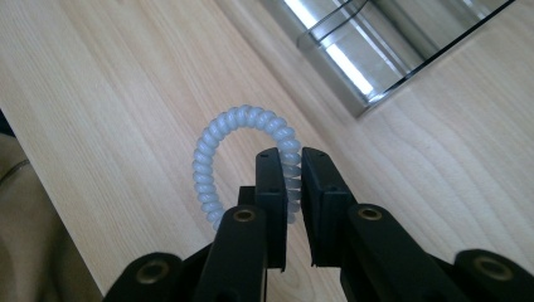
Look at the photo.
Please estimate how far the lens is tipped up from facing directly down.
8 deg

